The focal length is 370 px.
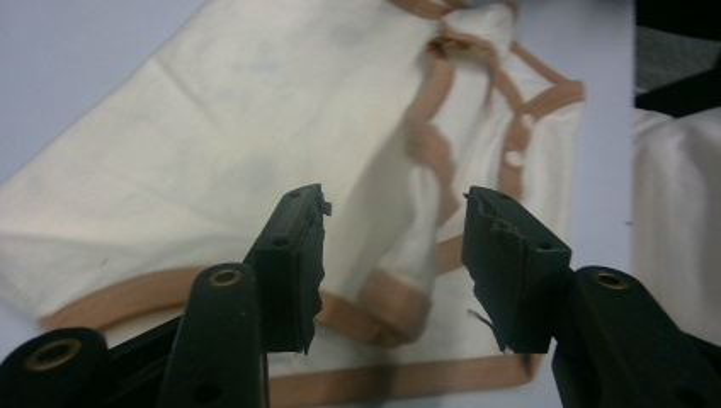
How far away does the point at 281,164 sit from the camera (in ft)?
0.557

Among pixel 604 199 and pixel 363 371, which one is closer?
pixel 363 371

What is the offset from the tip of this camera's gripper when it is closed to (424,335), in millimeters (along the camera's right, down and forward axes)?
(14, 41, 21)

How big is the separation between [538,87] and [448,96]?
0.200 feet

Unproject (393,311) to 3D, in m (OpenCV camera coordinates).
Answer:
(0.012, 0.039, 0.133)

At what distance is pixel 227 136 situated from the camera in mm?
176

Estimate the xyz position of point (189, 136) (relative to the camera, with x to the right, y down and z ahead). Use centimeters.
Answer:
(-8.1, -3.2, 17.4)

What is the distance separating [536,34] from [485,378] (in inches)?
8.43

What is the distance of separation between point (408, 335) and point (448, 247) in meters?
0.040

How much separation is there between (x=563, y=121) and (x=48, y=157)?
249mm

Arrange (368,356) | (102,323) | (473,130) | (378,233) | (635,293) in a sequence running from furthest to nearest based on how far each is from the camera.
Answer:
(473,130) → (378,233) → (368,356) → (102,323) → (635,293)

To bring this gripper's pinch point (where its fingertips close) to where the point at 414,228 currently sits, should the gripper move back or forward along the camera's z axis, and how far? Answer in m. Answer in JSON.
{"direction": "forward", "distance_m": 0.035}

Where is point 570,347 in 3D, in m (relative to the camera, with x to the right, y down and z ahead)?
(0.039, 0.027, 0.068)

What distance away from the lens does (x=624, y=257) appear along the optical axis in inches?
6.25

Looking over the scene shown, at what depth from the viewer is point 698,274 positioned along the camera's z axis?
167 mm

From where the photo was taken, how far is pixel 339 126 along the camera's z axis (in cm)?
18.4

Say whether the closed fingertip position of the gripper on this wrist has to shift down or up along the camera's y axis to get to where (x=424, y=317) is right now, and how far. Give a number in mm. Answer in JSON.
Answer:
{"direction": "down", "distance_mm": 35}

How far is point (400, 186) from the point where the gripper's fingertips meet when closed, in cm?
5.7

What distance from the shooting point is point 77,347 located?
56 mm

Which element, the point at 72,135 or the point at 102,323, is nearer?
the point at 102,323

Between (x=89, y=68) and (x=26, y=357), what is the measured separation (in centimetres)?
19.3

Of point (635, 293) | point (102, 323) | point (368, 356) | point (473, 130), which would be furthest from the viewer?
point (473, 130)

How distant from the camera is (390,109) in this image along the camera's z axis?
0.192 m

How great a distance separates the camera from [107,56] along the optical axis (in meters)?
0.199

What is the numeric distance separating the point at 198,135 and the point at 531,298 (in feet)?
0.522

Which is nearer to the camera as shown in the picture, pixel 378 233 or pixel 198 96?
pixel 378 233

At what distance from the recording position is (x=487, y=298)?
91 millimetres
